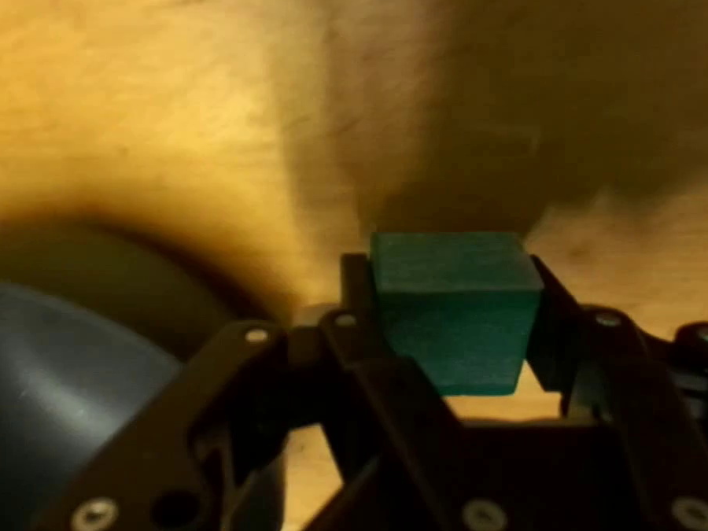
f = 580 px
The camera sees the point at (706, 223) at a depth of 18.7 cm.
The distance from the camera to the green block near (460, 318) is 14.5 cm.
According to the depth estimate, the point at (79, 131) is 19.6 cm from the camera.
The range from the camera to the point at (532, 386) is 23.5 cm.
